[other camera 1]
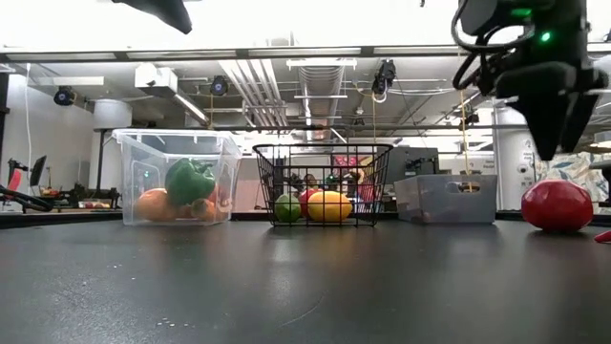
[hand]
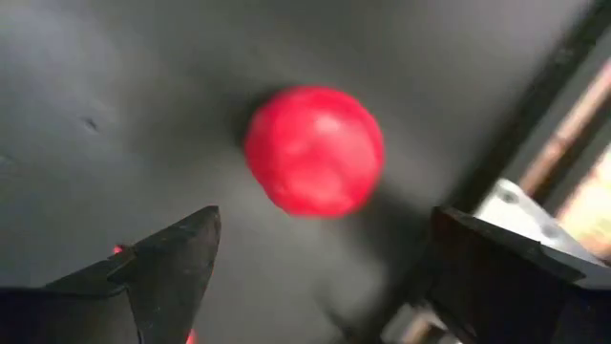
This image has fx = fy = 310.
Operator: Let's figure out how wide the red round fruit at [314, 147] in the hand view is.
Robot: 7.2cm
